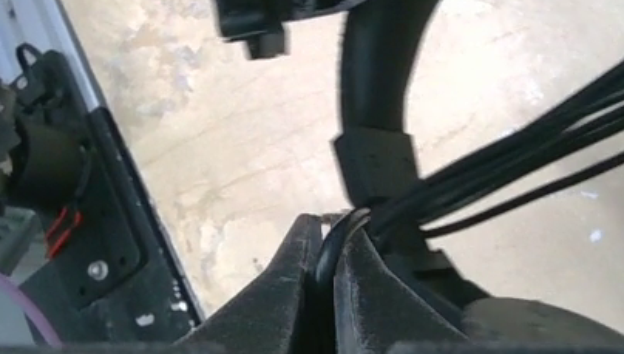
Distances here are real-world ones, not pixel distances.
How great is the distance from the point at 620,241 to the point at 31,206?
37.9 centimetres

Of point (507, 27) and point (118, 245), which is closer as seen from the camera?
point (507, 27)

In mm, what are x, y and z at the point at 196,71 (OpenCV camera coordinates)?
(-82, -75, 482)

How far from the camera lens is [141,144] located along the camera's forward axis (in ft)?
1.626

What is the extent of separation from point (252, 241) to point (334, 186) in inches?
2.65

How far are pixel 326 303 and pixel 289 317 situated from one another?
0.038ft

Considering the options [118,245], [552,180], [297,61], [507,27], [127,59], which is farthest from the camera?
[127,59]

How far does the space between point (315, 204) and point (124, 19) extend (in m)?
0.226

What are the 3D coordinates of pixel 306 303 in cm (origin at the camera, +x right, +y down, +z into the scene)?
(-0.1, 1.8, 9.4)

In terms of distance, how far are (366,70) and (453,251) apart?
19.4cm

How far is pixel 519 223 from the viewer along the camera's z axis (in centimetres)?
36.6

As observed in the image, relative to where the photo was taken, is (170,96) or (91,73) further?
(91,73)

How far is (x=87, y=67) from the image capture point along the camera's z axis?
53.3 centimetres

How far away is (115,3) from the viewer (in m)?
0.530

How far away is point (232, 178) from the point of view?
456 millimetres

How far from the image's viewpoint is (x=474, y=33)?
393mm

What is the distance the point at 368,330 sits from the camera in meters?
0.083

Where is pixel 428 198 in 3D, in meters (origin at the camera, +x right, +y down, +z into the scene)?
(0.033, 0.006, 0.188)

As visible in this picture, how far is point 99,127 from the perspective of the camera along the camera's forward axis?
20.13 inches

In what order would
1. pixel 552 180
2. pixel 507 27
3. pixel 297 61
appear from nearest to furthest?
pixel 552 180
pixel 507 27
pixel 297 61

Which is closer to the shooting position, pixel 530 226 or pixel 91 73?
pixel 530 226

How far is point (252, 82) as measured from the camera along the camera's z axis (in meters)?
0.459

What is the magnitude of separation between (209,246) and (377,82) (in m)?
0.269
